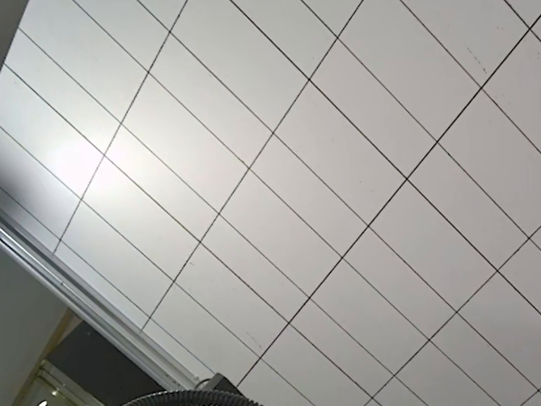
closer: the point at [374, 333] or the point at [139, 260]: The point at [374, 333].
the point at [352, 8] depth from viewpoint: 704 millimetres.
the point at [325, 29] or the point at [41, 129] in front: The point at [325, 29].
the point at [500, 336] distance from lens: 702 millimetres.
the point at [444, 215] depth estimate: 705 millimetres.
